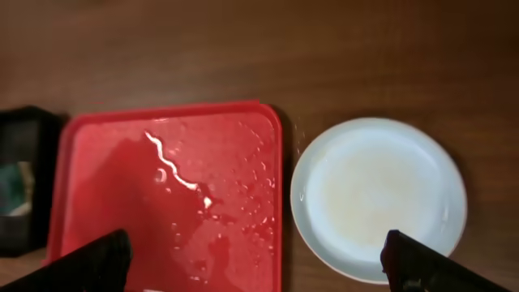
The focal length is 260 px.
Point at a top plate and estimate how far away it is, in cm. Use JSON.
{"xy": [377, 195], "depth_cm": 32.1}
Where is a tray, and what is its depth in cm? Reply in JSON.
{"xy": [169, 195], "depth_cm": 40.5}
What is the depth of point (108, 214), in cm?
43.3
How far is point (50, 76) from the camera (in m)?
0.533
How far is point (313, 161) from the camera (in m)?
0.338
